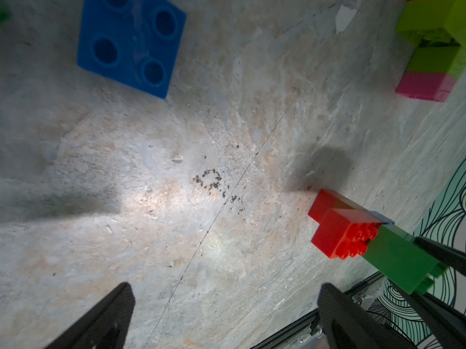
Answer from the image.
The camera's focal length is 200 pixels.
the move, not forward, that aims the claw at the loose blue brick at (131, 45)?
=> left: 0.035 m / up: 0.096 m
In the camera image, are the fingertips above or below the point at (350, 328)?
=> above
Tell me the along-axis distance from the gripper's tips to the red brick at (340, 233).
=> ~0.058 m
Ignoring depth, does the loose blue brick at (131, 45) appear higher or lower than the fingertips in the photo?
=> higher
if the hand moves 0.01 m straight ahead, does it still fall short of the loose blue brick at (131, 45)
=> yes
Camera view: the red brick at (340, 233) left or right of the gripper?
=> right
